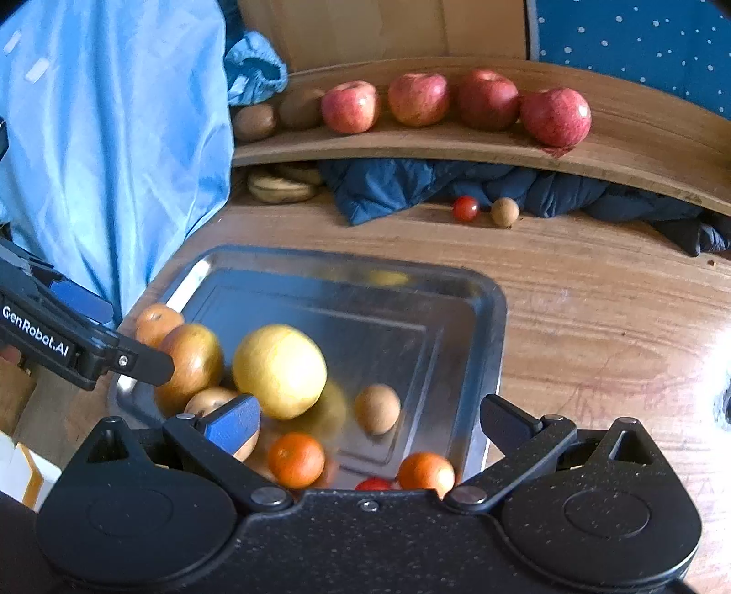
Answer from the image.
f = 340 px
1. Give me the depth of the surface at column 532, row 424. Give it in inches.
3.5 in
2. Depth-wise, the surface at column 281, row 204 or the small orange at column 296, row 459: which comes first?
The small orange at column 296, row 459
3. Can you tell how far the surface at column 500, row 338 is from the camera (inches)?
8.3 in
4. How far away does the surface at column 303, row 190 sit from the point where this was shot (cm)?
37.2 cm
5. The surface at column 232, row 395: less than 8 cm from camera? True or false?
False
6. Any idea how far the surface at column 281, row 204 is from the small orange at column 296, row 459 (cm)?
31.2 cm
